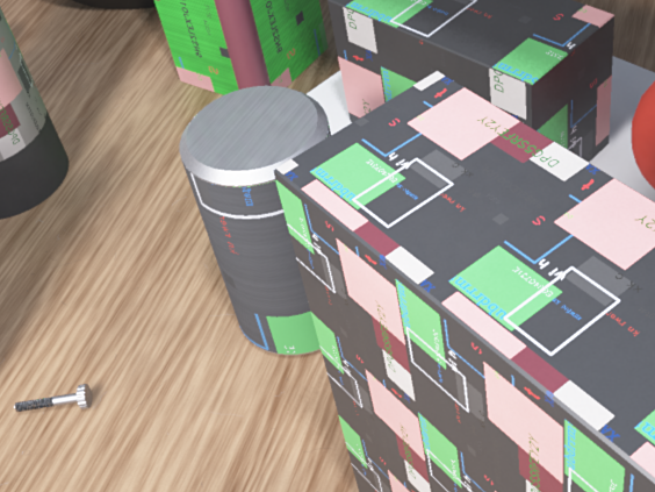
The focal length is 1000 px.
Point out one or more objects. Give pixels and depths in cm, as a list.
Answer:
- box [476, 44]: 49.2 cm
- can [251, 206]: 42.6 cm
- bolt [59, 400]: 49.7 cm

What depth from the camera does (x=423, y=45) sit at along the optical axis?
0.505 m

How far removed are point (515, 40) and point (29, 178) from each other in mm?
298

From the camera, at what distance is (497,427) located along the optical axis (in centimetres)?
26.1

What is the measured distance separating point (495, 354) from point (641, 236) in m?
0.052

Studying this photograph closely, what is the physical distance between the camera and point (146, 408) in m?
0.495

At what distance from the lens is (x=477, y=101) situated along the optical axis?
11.92 inches

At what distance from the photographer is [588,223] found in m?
0.260

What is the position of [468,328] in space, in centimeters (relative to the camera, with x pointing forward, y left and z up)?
(24.3, -3.4, -2.0)

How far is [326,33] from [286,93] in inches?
10.28

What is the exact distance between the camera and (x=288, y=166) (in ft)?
0.970

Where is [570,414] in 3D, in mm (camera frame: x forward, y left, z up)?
(222, -54, -38)

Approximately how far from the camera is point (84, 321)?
542mm

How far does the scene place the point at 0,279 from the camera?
1.889 ft
